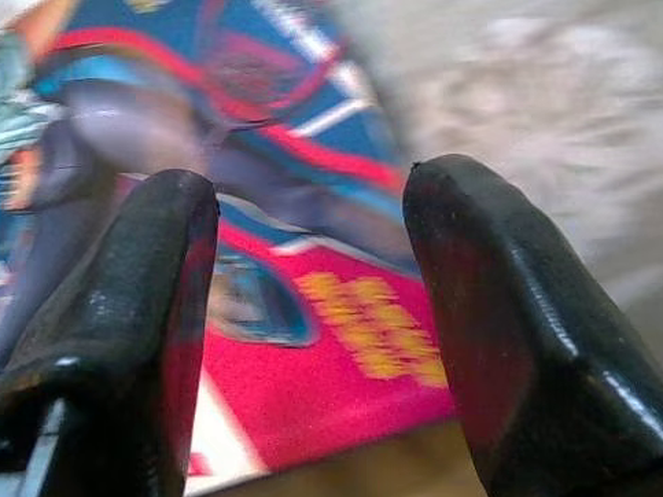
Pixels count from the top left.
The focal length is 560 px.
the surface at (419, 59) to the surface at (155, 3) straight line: 7.7 cm
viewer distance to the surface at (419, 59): 15.0 cm
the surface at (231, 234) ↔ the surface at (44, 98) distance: 7.7 cm
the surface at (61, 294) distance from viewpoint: 5.9 cm
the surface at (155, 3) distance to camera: 15.5 cm
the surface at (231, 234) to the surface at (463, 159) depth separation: 3.6 cm
